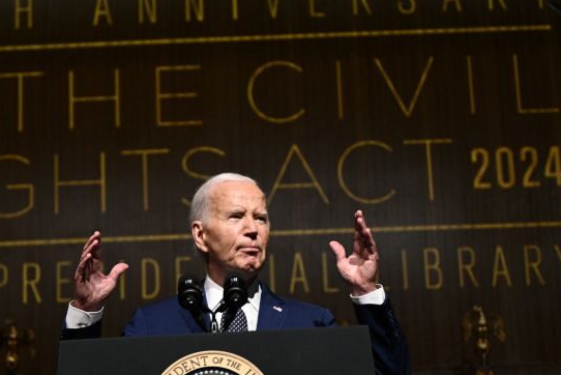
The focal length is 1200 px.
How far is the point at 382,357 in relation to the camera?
10.0ft

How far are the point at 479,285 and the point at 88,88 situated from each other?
2.32m

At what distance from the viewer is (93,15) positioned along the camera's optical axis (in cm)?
662

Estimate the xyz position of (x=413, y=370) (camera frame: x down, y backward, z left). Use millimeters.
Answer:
(919, -6106, -667)

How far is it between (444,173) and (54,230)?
2079 mm

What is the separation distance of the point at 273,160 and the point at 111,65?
1.03 metres

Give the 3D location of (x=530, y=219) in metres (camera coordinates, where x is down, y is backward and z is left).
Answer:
(0.16, -6.34, -1.30)

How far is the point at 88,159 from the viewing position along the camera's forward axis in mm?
6395

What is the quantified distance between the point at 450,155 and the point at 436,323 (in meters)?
0.90

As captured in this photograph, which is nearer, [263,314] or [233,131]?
[263,314]

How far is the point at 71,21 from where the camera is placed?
21.7 ft

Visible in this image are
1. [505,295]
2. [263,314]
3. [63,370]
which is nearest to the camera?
[63,370]

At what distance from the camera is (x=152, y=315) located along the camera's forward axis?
330 cm

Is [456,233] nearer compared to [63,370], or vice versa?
[63,370]

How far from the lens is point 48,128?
643cm

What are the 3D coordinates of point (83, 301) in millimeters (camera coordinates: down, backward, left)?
(298, -3101, 512)

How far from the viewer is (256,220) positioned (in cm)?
347

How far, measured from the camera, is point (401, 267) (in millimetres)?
6270

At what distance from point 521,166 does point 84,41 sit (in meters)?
2.44

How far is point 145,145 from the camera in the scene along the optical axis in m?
6.41

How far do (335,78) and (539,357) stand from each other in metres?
1.80

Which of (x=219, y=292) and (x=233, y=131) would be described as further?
(x=233, y=131)

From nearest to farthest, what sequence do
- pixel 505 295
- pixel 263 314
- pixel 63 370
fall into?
pixel 63 370 < pixel 263 314 < pixel 505 295
